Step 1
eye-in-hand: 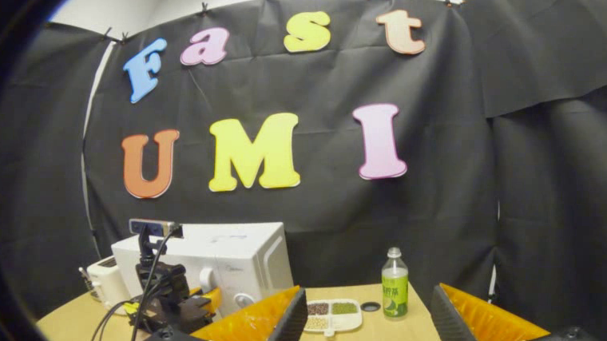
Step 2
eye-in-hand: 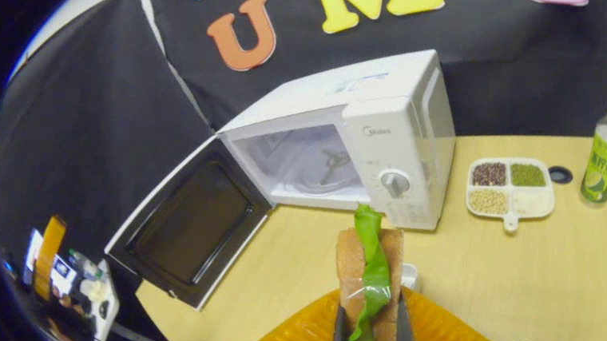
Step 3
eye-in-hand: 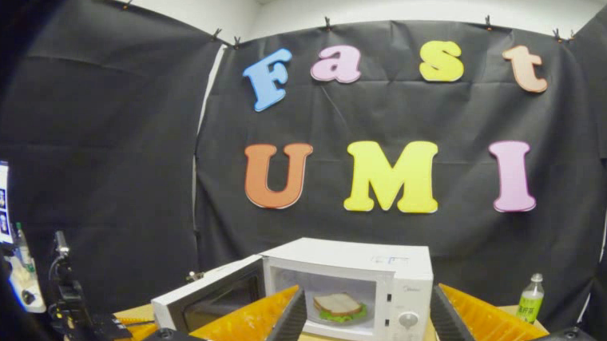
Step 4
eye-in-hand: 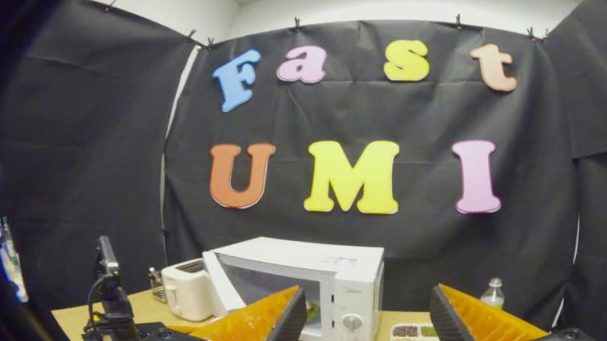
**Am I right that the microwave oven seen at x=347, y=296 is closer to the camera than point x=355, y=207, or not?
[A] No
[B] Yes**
B

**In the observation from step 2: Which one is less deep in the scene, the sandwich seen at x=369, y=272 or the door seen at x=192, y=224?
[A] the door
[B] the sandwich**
B

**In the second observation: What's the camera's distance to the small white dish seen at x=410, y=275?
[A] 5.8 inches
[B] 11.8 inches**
B

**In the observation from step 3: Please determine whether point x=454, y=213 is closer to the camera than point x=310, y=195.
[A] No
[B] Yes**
B

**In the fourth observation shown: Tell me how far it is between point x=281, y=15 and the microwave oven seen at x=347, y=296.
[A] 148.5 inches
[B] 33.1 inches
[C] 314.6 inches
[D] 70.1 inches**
D

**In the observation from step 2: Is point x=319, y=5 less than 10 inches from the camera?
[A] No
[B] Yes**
A

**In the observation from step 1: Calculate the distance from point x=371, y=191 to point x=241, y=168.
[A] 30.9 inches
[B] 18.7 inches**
B

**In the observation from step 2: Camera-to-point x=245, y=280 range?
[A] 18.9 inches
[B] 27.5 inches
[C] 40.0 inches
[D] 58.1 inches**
A

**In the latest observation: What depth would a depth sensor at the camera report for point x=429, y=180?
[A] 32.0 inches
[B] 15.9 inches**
A

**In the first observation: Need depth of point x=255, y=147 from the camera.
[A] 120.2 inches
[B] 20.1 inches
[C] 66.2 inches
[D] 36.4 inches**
D

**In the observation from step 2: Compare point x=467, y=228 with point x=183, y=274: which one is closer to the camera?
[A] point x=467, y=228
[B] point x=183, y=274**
A

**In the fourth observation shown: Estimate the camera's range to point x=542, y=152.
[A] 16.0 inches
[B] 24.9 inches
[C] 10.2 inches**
B

